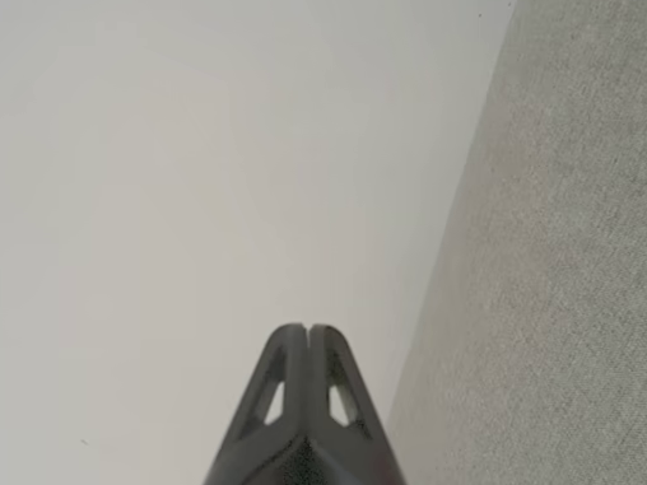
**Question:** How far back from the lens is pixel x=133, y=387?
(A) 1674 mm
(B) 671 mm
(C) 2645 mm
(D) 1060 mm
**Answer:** B

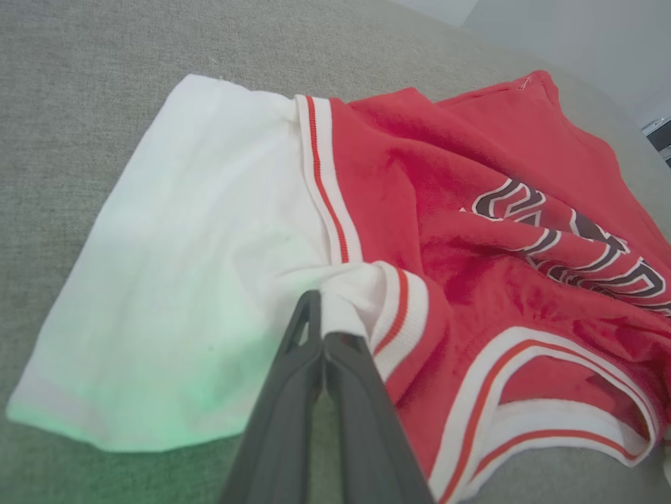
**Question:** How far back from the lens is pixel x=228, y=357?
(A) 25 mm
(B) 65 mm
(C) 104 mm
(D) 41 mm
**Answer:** C

